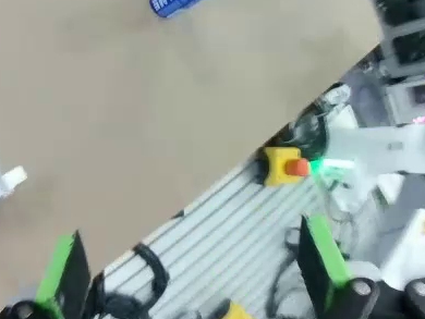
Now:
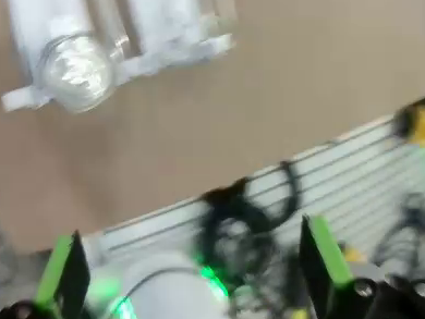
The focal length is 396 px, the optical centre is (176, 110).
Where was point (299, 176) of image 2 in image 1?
[157, 257]
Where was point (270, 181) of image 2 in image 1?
[128, 270]
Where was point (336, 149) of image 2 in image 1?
[189, 218]
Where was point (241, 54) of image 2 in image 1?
[37, 181]
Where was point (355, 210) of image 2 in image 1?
[232, 265]
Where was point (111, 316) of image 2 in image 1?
out of view
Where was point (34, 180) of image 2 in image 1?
out of view
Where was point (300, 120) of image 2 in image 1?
[117, 221]
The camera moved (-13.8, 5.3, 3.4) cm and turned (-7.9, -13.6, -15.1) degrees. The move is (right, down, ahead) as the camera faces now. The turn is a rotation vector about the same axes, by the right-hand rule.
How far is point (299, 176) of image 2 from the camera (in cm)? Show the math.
Same point in image 1: (157, 257)
Lens distortion: too large to triangulate
Depth by eye ≈ 65.9 cm
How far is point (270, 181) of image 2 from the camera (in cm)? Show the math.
Same point in image 1: (128, 270)
Lens distortion: too large to triangulate
Depth by eye ≈ 64.1 cm
